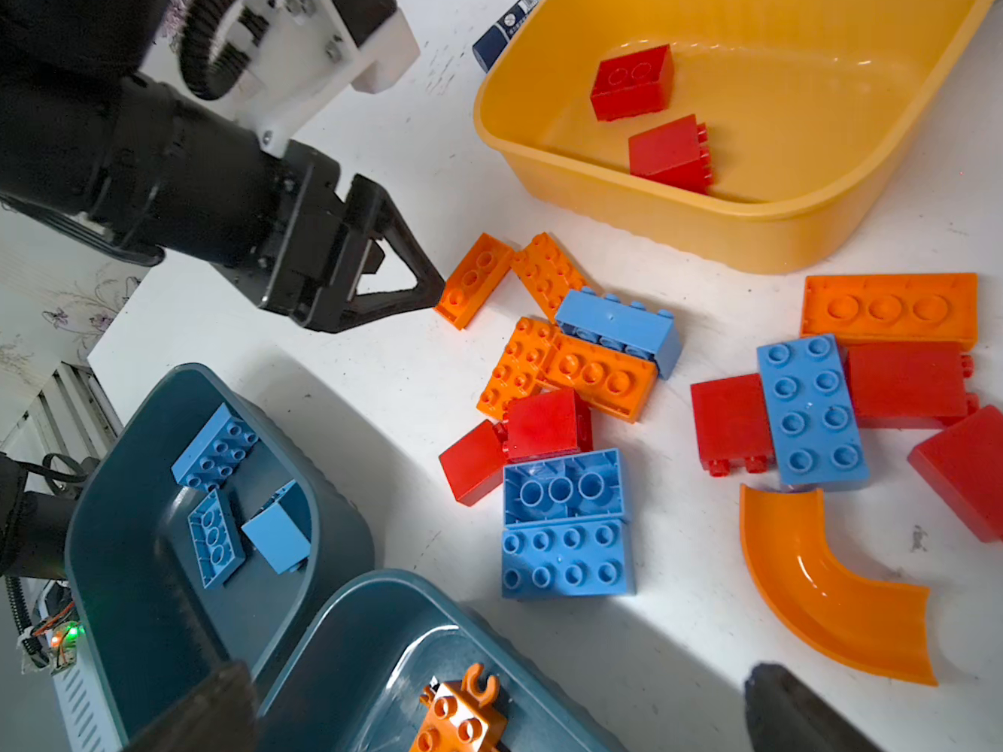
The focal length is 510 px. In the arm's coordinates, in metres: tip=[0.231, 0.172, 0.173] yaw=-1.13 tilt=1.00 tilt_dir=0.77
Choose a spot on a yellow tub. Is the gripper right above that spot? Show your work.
Yellow tub: pixel (819, 44)
Spot straight below the gripper: (655, 670)
Error right in the picture ≈ 0.140 m
Error up in the picture ≈ 0.306 m
Picture right, in the arm's axes = (cos(yaw), sin(yaw)) = (cos(-1.13), sin(-1.13)) = (0.427, -0.904)
Picture up, in the arm's axes = (-sin(yaw), cos(yaw)) = (0.904, 0.427)
Move = error right × picture right + error up × picture up = 0.140 × (0.427, -0.904) + 0.306 × (0.904, 0.427) = (0.336, 0.004) m
New position = tip + move = (0.231, 0.172) + (0.336, 0.004) = (0.567, 0.176) m
Distance to move = √(0.336² + 0.004²) = 0.336 m
Lined up (within 0.02 m)? 0.336 ≥ 0.02, so no
